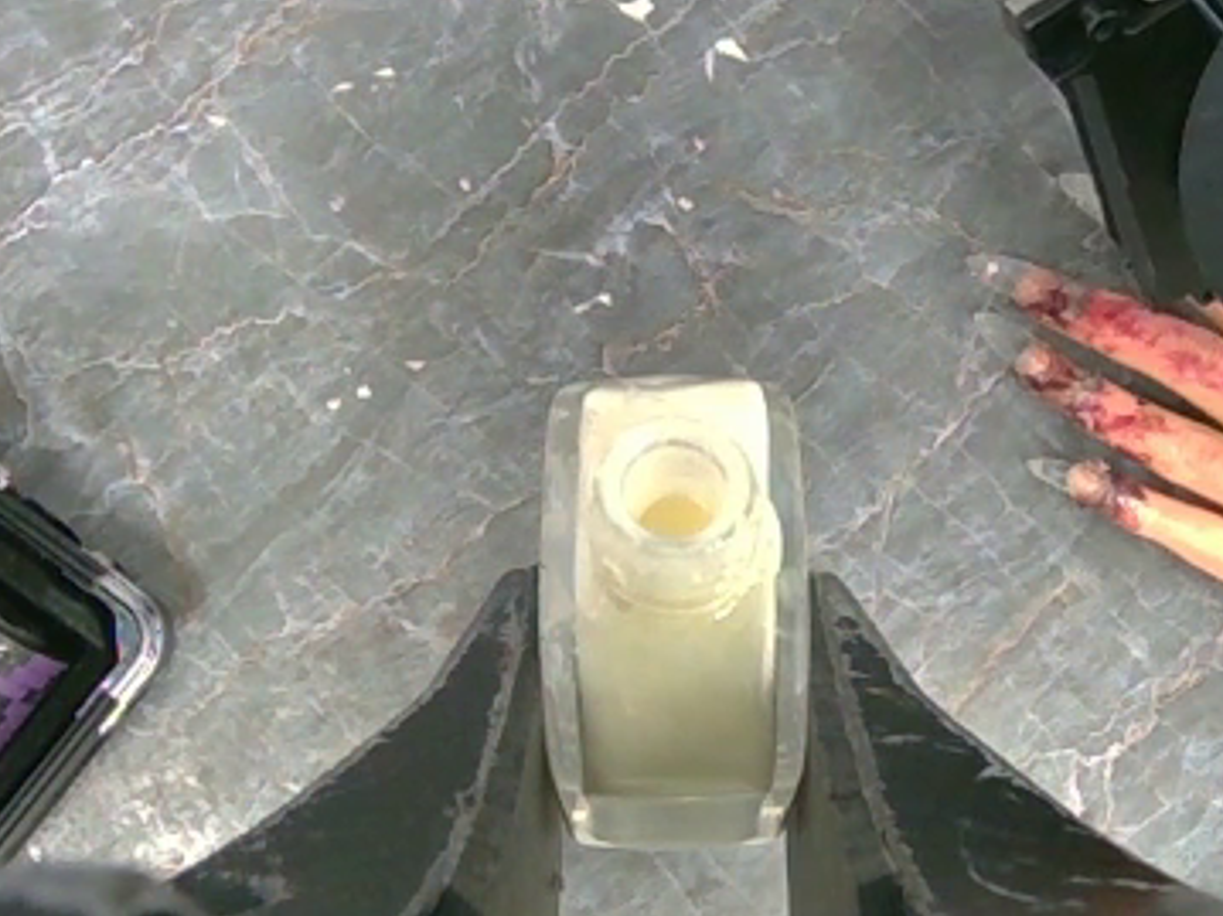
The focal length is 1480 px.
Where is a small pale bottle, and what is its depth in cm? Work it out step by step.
Position in the image: (676, 590)
Edges: (674, 383), (674, 846)
Size in pixels = 846 - 383 = 463 px
Actual size ≈ 4.1 cm
Distance from the camera = focal length * actual size / size in pixels = 1480 * 4.1 / 463 = 13.1 cm
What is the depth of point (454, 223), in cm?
35.0
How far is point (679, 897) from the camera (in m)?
0.34
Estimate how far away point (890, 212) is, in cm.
37.2
